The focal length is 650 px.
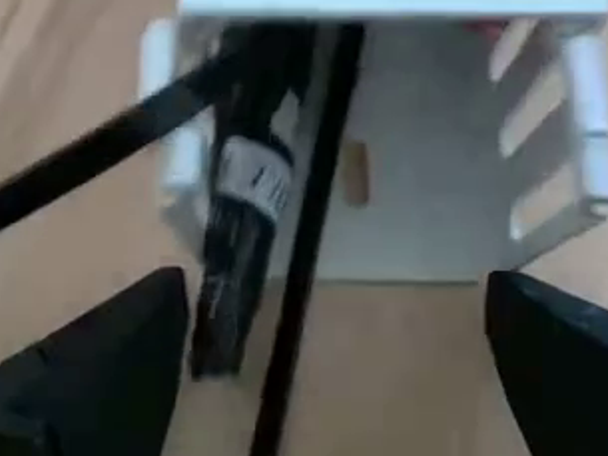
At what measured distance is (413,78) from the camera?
5.71 inches

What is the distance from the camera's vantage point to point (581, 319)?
8.6cm

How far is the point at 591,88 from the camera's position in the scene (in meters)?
0.09

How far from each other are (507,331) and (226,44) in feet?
0.20

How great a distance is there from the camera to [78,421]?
0.07m

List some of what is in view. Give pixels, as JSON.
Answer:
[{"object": "cables", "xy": [240, 243]}]

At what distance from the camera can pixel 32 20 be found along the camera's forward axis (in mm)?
147

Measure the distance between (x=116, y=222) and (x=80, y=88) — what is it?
3.4cm

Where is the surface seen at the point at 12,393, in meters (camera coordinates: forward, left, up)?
(0.064, 0.029, -0.017)

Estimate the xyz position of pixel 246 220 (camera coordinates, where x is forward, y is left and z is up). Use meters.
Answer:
(0.097, 0.009, 0.001)

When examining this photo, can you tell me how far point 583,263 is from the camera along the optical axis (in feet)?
0.47

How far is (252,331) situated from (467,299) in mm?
45

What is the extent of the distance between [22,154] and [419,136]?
8.6 centimetres

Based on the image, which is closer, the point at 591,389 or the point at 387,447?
the point at 591,389

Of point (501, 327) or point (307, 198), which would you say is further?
point (307, 198)

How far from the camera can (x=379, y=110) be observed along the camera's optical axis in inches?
5.60

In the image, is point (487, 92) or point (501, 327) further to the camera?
point (487, 92)

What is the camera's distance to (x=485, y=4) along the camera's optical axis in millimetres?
83
